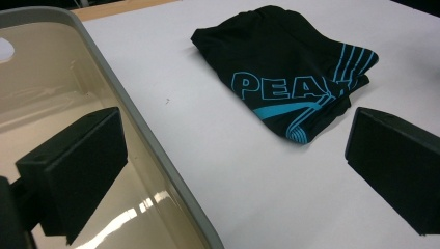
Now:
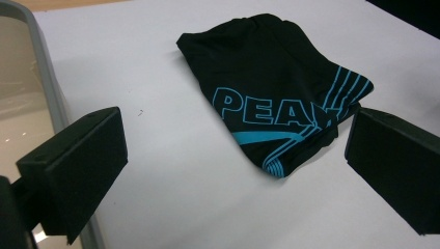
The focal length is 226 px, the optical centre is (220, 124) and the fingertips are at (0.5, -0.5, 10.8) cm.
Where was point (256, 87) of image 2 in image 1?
[269, 69]
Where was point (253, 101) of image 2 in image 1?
[268, 81]
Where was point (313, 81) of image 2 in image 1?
[321, 59]
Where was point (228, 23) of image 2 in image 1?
[236, 16]
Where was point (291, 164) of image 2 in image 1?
[311, 131]
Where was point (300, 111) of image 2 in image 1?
[313, 85]
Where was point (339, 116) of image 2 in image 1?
[350, 86]
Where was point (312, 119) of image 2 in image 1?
[326, 90]
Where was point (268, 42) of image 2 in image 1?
[274, 30]
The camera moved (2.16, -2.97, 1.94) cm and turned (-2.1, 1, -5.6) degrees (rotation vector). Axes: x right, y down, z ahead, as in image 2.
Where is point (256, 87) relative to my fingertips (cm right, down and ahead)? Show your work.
Same point in image 1: (269, 69)
Lens distortion: small
With the camera's turn undone = (269, 69) rotated by (2.1, -1, 5.6) degrees = (271, 65)
Shift in y = 65 - 87 = -22 px
Pixels from centre = 65 - 124 = -59 px
Depth = (focal length · move down - pixels from centre · move ahead) / shift = (226 · (-2.97) - (-59) · 1.94) / (-22) = (-671.22 - (-114.46)) / (-22) = -556.76 / (-22) = 25.3 cm
Right of the camera = (x - centre x) · depth / focal length = (256 - 220) · 25.3 / 226 = 4.0 cm
Down from the camera = (y - centre y) · depth / focal length = (87 - 124) · 25.3 / 226 = -4.1 cm
From the fingertips = (right, down, depth) - fingertips = (4.0, -4.1, 25.3) - (0.5, -0.5, 10.8) = (3.5, -3.6, 14.5) cm
Would the fingertips close on that exact spot? no
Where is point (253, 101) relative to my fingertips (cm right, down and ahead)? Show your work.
Same point in image 1: (268, 81)
Lens distortion: small
With the camera's turn undone = (268, 81) rotated by (2.1, -1, 5.6) degrees = (269, 77)
Shift in y = 77 - 101 = -24 px
Pixels from centre = 77 - 124 = -47 px
Depth = (focal length · move down - pixels from centre · move ahead) / shift = (226 · (-2.97) - (-47) · 1.94) / (-24) = (-671.22 - (-91.18)) / (-24) = -580.04 / (-24) = 24.2 cm
Right of the camera = (x - centre x) · depth / focal length = (253 - 220) · 24.2 / 226 = 3.5 cm
Down from the camera = (y - centre y) · depth / focal length = (101 - 124) · 24.2 / 226 = -2.5 cm
From the fingertips = (right, down, depth) - fingertips = (3.5, -2.5, 24.2) - (0.5, -0.5, 10.8) = (3.0, -2.0, 13.4) cm
Would the fingertips close on that exact spot? no
